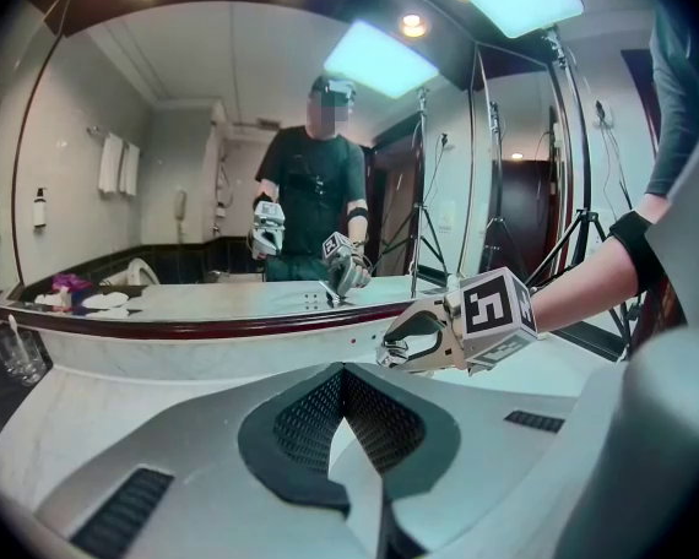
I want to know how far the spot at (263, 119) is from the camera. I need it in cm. 140.0cm
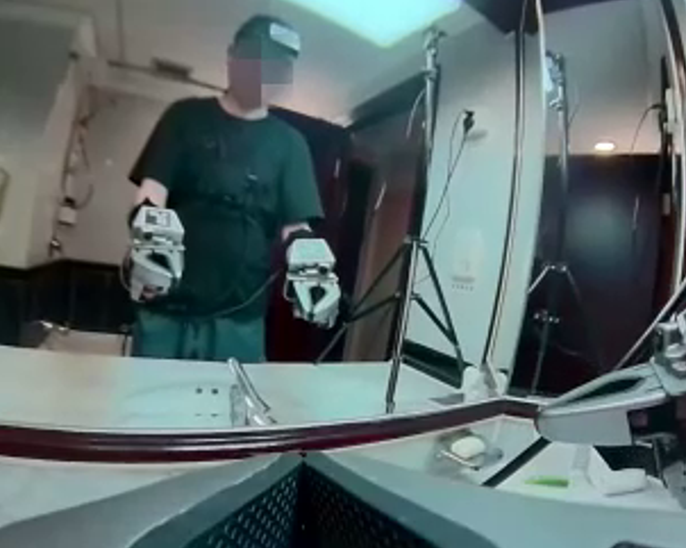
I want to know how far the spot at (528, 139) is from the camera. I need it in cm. 96.5cm
